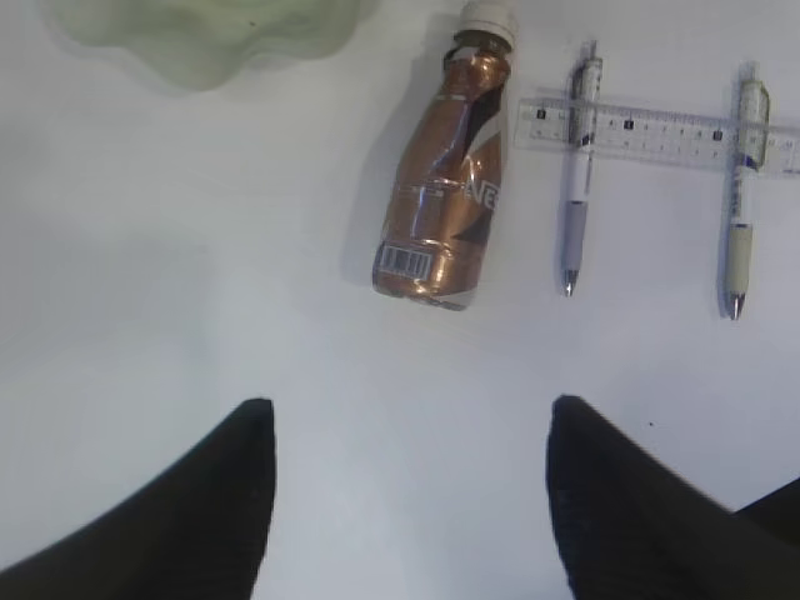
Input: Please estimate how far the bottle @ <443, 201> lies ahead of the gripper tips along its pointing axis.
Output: 0.205 m
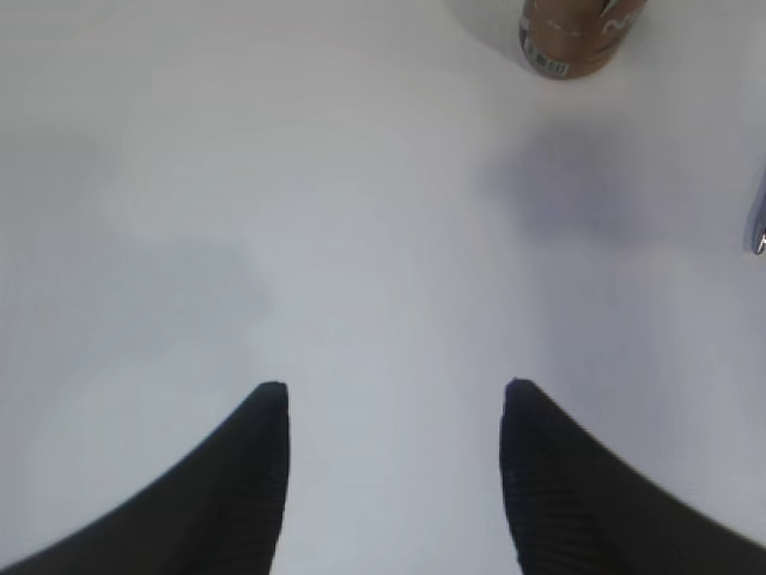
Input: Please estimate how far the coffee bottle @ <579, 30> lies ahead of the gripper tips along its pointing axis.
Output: 0.215 m
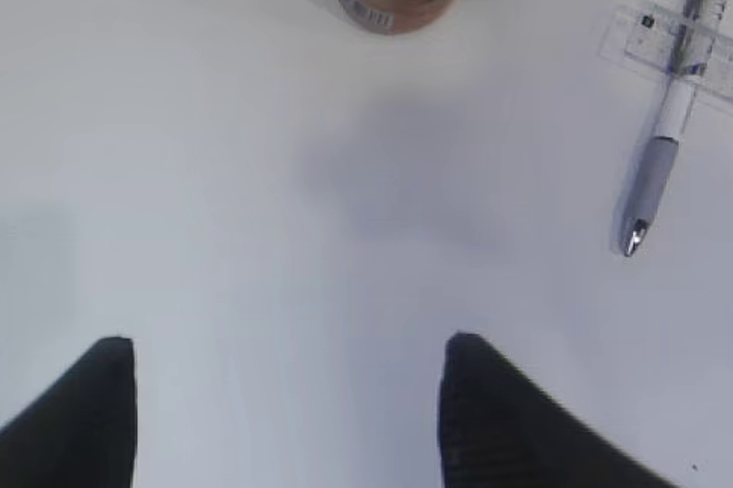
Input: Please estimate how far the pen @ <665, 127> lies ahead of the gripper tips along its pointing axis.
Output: 0.220 m
